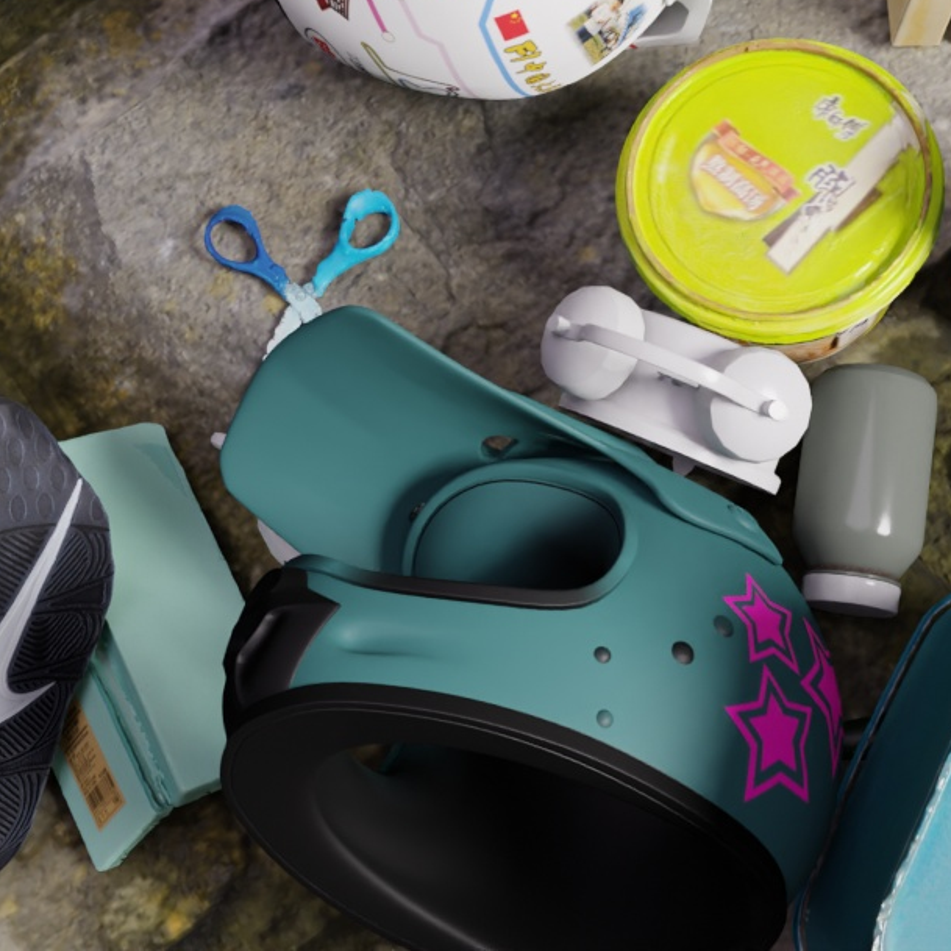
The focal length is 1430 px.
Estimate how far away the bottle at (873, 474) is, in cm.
65.2
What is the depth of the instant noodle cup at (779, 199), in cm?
67.1
